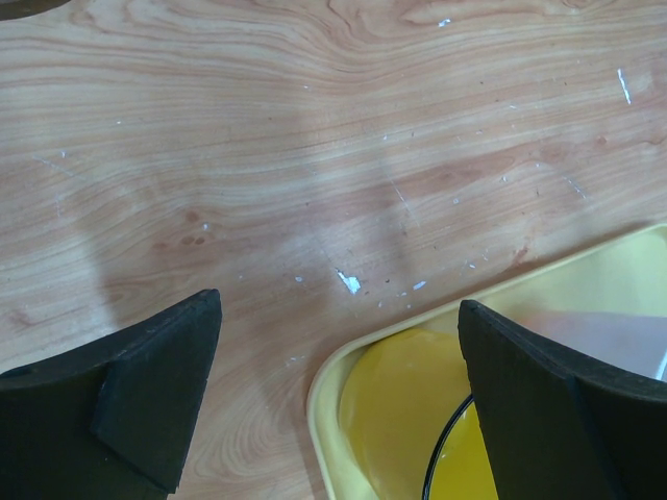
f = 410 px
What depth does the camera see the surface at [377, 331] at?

21.0 centimeters.

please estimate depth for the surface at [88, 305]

17.0 centimeters.

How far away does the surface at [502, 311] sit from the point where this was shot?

24.8 centimeters.

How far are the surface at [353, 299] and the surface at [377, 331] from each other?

2.1 centimeters.

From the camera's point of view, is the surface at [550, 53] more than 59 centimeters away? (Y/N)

N.

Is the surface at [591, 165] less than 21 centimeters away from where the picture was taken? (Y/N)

N.

